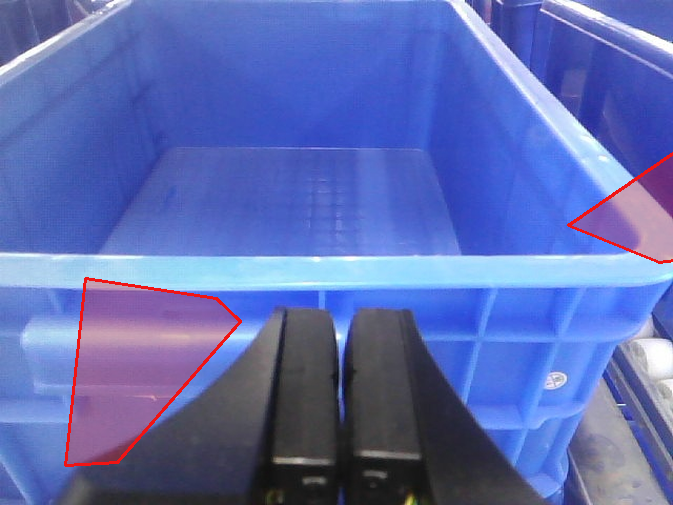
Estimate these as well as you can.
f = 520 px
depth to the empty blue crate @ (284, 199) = 49.9 centimetres
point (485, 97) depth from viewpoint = 36.1 centimetres
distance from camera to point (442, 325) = 18.1 centimetres
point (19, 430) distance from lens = 21.7 centimetres
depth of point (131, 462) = 6.8 centimetres
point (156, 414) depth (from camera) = 20.8 centimetres
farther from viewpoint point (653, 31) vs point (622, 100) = point (653, 31)
